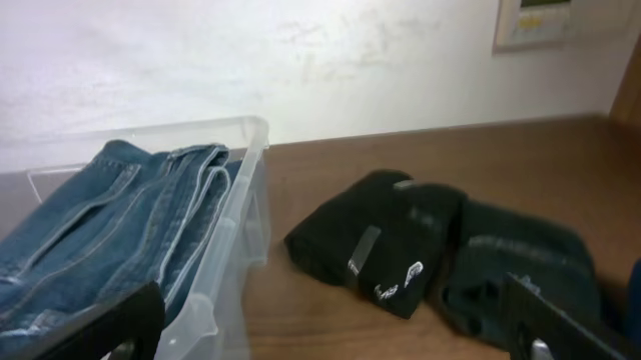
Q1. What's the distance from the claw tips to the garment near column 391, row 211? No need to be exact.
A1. 24 cm.

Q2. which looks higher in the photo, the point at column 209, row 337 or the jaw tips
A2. The jaw tips.

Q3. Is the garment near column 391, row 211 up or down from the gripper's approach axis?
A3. Down.

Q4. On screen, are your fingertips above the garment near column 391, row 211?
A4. No.

